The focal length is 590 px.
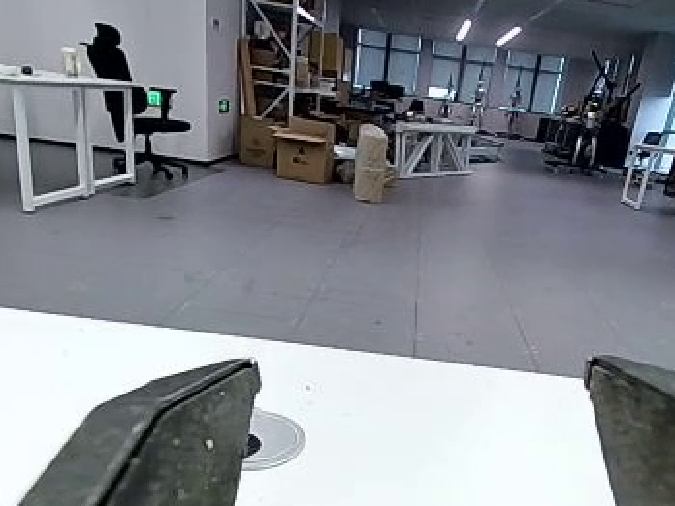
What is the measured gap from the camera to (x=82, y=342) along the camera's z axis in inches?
17.07

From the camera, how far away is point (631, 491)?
74 millimetres

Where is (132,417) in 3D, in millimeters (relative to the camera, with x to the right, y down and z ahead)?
(-24, 20, 73)

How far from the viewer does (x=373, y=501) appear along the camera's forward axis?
0.28 meters

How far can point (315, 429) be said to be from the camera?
345mm

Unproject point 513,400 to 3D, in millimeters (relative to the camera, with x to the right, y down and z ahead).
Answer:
(122, 102, 390)

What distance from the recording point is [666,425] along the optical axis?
0.07 metres

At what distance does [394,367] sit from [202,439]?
35.6 cm

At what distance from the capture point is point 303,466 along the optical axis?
0.31 metres

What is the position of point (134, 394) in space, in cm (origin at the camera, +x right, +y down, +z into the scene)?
(-2.6, 1.9, 8.0)

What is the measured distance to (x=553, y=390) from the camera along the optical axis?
40.9cm

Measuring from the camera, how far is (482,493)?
0.29 meters

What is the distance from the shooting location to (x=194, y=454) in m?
0.08

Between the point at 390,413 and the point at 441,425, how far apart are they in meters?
0.03
